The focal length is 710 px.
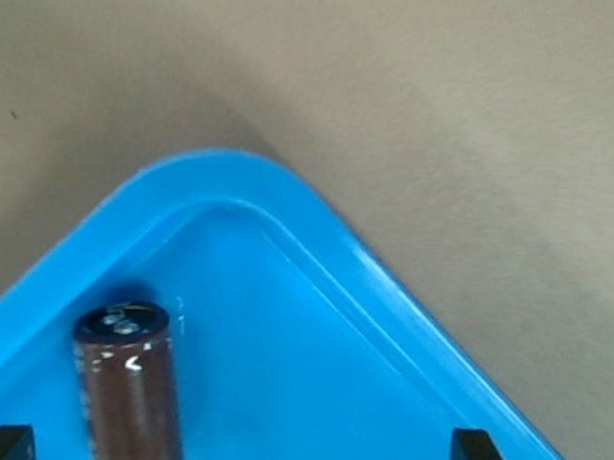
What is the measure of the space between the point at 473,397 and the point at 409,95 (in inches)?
3.68

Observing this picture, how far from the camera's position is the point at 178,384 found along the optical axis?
0.793 ft

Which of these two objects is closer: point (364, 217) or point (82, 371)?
point (82, 371)

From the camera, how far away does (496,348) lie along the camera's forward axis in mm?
244

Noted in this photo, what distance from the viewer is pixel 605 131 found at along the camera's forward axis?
0.222 meters

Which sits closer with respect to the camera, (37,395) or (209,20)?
(209,20)

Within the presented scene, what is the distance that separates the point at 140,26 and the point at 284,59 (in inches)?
1.71

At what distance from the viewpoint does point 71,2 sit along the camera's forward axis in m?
0.201

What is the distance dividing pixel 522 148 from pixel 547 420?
0.328ft

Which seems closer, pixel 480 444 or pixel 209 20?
pixel 480 444

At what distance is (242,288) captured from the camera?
231mm

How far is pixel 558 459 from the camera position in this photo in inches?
8.93

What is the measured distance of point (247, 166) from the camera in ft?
0.611

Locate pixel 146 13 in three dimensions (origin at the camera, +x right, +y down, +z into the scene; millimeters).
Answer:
(-47, -64, 203)

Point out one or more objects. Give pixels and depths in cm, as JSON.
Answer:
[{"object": "electrolytic capacitor", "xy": [133, 406], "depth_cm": 20.4}]

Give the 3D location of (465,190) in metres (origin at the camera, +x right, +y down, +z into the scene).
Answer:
(0.050, -0.013, 0.225)

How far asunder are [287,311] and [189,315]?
0.032 metres

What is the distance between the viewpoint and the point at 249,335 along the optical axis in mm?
237
